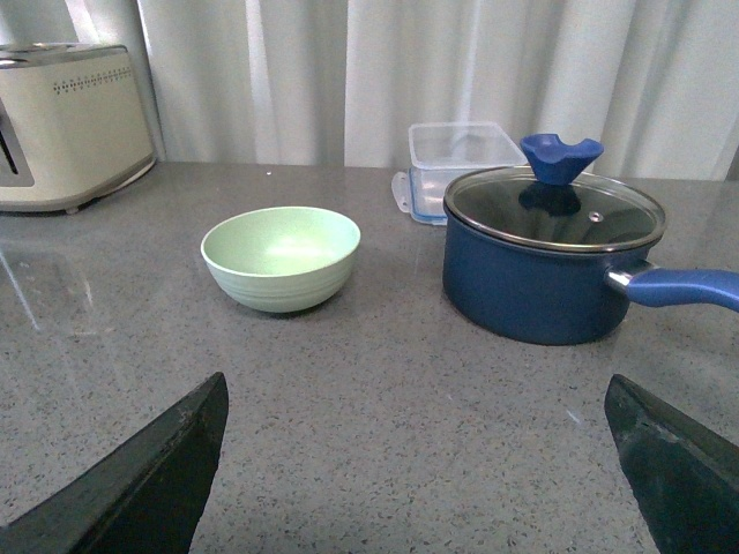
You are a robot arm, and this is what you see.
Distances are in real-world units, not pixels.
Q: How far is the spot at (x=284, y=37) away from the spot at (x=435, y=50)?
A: 0.215 meters
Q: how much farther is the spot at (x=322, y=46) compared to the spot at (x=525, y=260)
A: 0.358 meters
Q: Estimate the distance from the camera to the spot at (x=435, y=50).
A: 0.649 meters
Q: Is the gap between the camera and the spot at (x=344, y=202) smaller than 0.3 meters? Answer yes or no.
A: No
